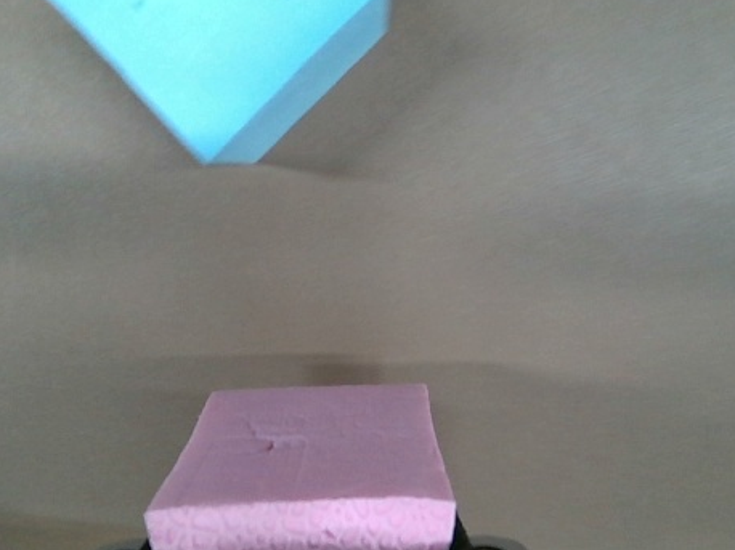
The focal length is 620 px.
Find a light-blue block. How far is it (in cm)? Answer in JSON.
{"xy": [230, 2], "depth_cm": 14.1}
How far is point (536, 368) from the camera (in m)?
0.214
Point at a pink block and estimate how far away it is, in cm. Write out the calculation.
Pixel: (300, 518)
Endpoints: (146, 526), (453, 520)
Span in pixels = √((453 - 146)² + (526 - 520)²) = 307 px
Physical span ≈ 5.8 cm
Distance = focal length · physical span / span in pixels = 620 · 5.8 / 307 = 11.7 cm
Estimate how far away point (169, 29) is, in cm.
14.3
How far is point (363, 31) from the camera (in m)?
0.166
